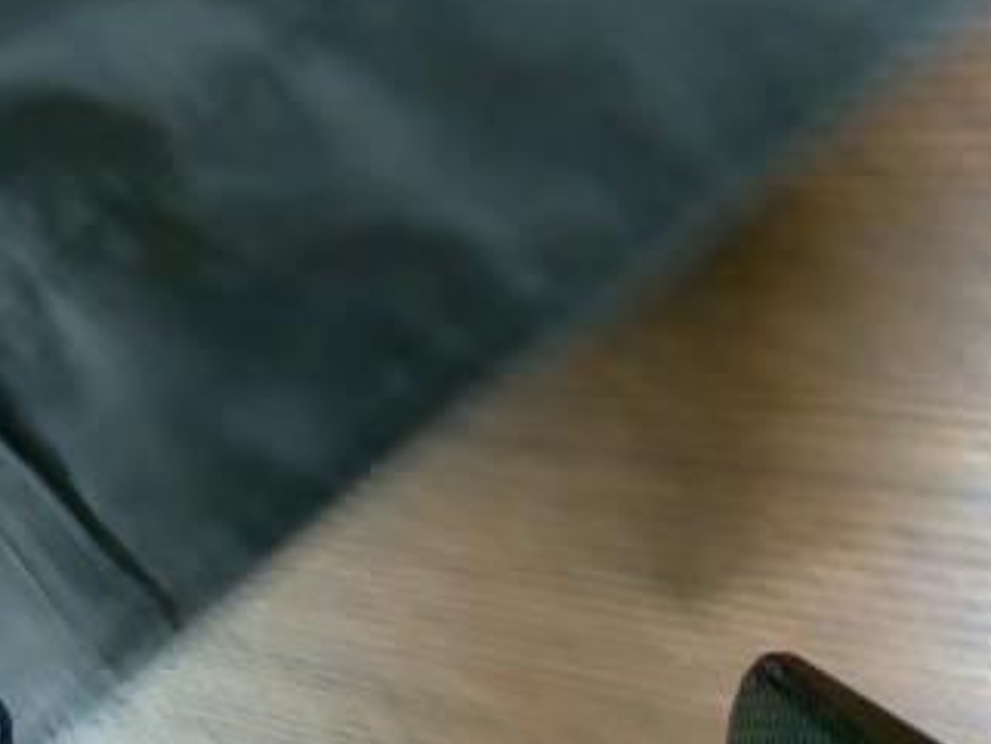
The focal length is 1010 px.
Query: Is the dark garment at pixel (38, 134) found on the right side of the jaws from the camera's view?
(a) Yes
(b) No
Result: (b)
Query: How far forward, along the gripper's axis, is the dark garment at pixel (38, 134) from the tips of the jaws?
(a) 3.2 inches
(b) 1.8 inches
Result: (b)
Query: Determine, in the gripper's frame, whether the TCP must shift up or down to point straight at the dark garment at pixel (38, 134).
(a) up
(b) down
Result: (a)
